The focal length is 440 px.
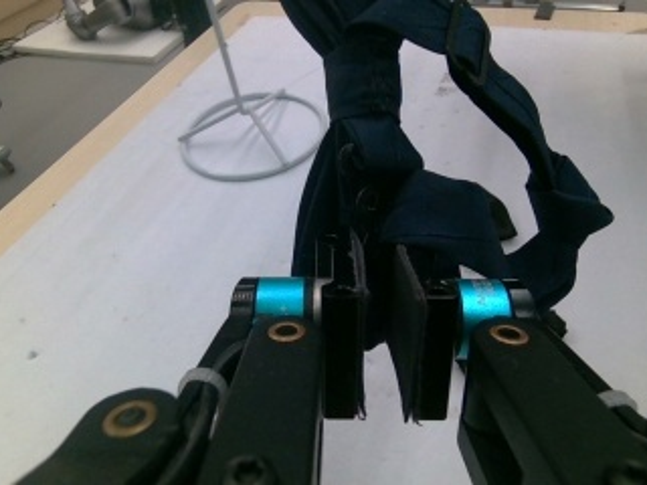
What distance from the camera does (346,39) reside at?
8.4 centimetres

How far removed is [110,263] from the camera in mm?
324

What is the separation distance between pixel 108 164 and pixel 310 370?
0.409 m

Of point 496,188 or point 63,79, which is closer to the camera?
point 496,188

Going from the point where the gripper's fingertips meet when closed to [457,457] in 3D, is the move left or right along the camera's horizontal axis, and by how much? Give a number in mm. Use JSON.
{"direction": "right", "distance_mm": 54}

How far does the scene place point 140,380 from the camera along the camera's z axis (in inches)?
10.21

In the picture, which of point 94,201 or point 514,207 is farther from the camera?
point 94,201

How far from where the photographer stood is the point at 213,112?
447 millimetres

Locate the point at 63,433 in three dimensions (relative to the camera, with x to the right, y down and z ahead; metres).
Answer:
(-0.144, 0.106, 0.243)

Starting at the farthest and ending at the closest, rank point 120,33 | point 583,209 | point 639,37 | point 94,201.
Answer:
point 120,33 → point 639,37 → point 94,201 → point 583,209

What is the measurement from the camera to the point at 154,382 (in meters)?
0.257

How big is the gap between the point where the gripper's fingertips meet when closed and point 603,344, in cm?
20.3

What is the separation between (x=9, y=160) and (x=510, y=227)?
1787mm

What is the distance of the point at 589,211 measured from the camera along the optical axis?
10.1cm

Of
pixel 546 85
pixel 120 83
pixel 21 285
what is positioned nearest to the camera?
pixel 21 285

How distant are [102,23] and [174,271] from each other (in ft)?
7.670

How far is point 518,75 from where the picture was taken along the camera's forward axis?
442 mm

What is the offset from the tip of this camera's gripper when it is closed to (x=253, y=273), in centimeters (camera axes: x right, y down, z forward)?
(-5.9, 1.4, 19.1)

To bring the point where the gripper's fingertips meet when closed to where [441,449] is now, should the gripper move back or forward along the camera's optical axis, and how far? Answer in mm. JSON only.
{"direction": "forward", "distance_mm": 103}

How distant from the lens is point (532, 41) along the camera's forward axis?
0.487 meters

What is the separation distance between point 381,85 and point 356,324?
46 millimetres

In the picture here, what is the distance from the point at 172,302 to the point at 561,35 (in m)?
0.501

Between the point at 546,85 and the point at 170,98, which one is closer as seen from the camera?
the point at 546,85

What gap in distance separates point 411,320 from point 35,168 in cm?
183.5

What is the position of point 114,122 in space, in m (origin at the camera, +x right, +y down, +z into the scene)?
(-0.234, -0.135, 0.493)

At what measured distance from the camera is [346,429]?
228 mm

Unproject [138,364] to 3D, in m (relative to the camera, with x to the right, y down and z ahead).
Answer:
(-0.112, 0.074, 0.266)
